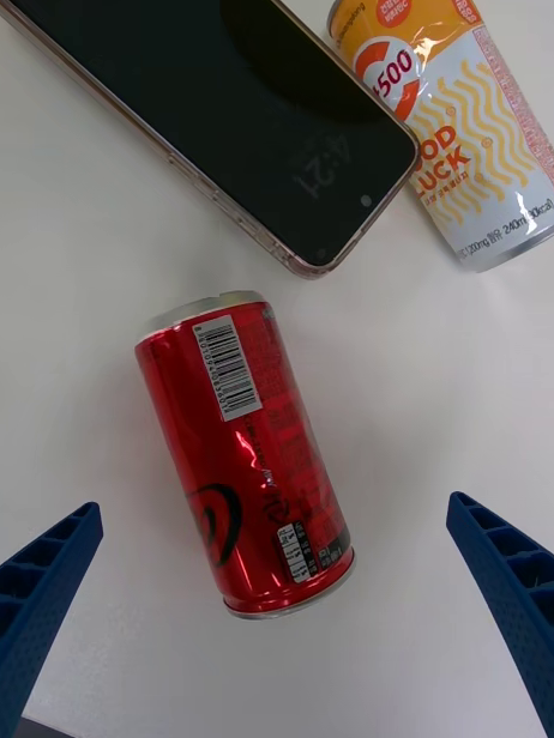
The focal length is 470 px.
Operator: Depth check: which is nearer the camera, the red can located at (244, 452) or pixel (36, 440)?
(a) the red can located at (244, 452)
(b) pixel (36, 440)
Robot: (a)
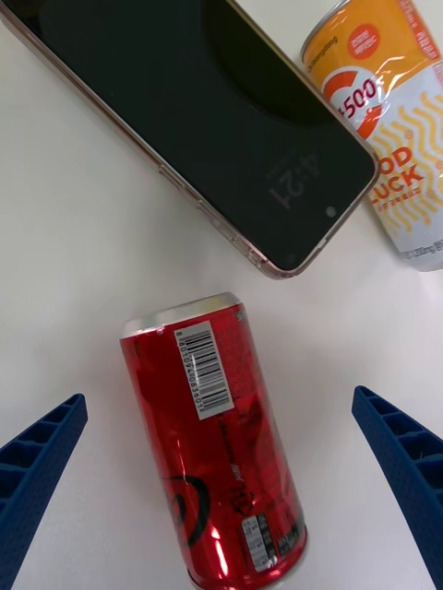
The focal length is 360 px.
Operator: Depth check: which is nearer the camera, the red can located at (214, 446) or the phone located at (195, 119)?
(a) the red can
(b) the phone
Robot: (a)
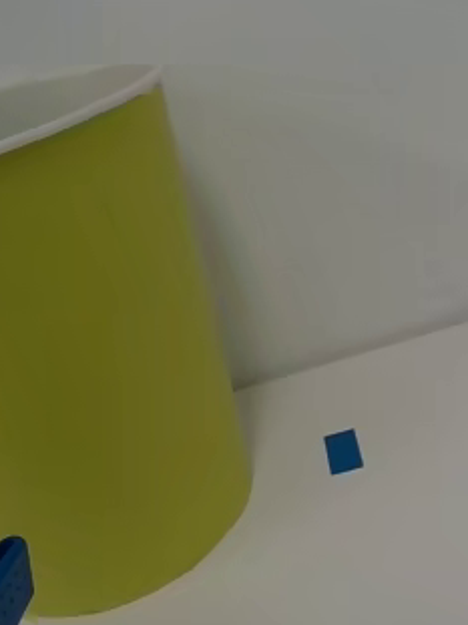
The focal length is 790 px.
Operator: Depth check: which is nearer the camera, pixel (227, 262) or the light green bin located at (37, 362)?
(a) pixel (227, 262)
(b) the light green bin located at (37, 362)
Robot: (b)
